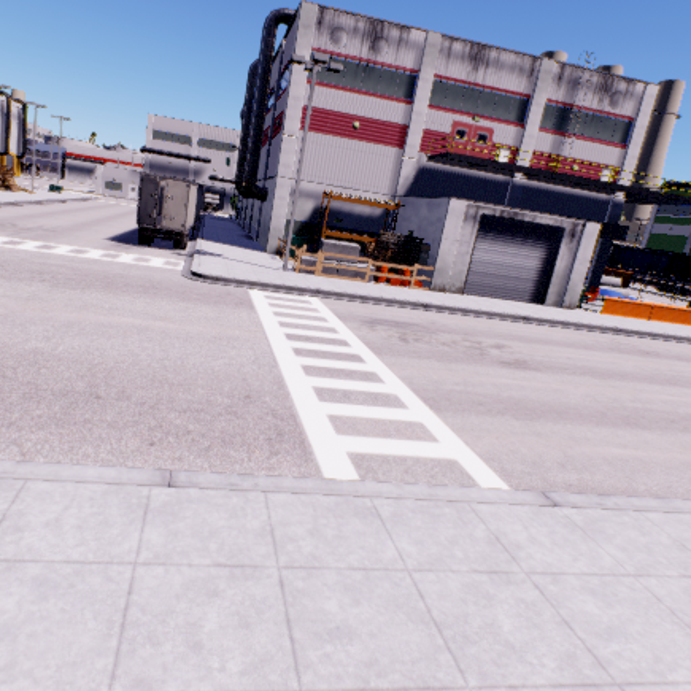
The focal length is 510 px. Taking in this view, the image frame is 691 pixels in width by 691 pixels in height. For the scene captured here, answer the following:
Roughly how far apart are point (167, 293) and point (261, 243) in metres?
21.5

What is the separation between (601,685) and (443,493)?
2.65 meters

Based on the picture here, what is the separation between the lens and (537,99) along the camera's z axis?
34487 mm

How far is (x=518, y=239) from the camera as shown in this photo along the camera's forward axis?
28763 millimetres

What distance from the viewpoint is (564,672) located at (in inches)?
174

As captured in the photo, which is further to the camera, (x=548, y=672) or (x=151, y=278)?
(x=151, y=278)

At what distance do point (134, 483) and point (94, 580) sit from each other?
149 cm

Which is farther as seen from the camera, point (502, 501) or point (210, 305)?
point (210, 305)

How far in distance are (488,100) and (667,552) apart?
33.5 metres

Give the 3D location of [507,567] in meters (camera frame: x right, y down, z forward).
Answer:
(1.65, 2.31, 5.61)

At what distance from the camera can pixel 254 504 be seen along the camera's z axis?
570cm

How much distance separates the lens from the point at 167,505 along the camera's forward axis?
5317 mm

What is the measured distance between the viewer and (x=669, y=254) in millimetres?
78763

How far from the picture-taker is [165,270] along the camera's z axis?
69.2 ft

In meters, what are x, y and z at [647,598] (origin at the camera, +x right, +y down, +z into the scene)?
(3.03, 2.56, 5.65)

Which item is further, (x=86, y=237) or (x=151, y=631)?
(x=86, y=237)

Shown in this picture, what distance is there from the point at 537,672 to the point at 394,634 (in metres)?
1.14

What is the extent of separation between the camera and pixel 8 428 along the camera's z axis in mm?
6590

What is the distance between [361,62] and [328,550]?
32.5 m

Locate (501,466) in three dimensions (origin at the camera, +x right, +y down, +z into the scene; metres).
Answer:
(2.47, 1.94, 8.67)

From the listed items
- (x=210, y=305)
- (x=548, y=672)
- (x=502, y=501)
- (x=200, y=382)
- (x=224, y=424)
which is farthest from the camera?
(x=210, y=305)

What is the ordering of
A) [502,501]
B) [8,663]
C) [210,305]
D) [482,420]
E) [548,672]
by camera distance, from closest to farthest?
[8,663] < [548,672] < [502,501] < [482,420] < [210,305]

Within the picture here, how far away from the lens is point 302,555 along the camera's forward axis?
16.6 feet
